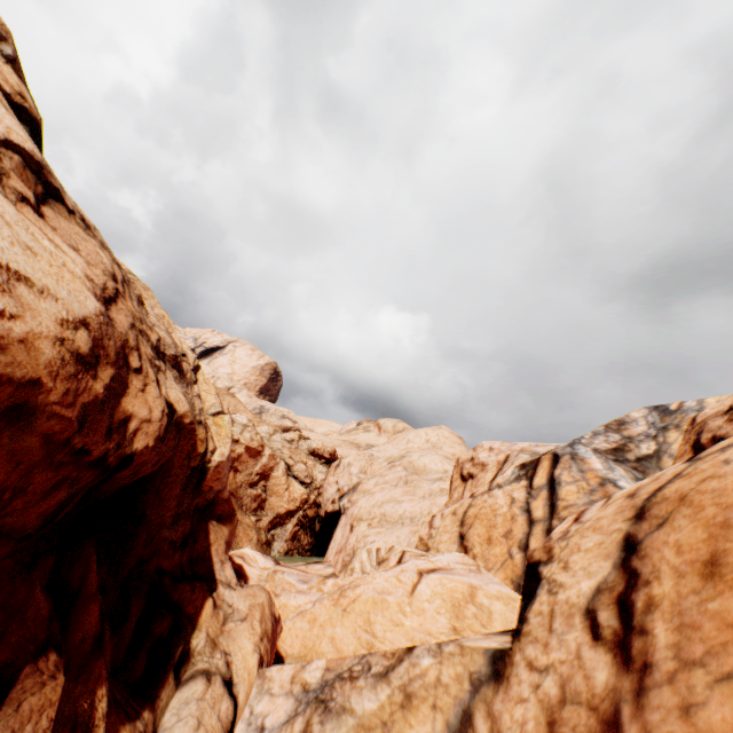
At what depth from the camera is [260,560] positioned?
22000 millimetres

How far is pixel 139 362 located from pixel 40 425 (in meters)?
3.13

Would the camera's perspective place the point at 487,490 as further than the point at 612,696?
Yes

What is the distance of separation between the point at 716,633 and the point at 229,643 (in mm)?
10586

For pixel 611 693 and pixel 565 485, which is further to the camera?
pixel 565 485

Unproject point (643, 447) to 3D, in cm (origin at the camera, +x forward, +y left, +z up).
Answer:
(1513, -1142, -333)

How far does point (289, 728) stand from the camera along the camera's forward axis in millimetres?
7785

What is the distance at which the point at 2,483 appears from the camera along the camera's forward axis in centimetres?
439

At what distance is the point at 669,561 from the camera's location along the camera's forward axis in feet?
17.7

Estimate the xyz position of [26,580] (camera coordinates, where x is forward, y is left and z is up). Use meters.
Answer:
(4.98, 4.62, -2.90)

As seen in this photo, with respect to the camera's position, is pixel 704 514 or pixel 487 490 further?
pixel 487 490

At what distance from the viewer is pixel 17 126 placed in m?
6.58

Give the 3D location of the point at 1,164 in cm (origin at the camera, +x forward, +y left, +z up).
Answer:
(580, 577, 320)

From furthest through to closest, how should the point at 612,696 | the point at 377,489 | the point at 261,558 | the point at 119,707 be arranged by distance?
the point at 377,489
the point at 261,558
the point at 119,707
the point at 612,696

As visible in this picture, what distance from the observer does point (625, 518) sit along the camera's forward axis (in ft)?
23.1

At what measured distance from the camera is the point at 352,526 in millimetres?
23969

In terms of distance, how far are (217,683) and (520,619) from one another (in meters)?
7.12

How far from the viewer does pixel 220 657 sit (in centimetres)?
920

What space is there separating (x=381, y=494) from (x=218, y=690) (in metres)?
18.2

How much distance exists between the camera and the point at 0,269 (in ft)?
14.0

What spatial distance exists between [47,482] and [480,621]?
43.4ft

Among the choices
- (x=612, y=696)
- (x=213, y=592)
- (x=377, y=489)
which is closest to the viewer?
(x=612, y=696)

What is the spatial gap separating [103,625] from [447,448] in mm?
32435
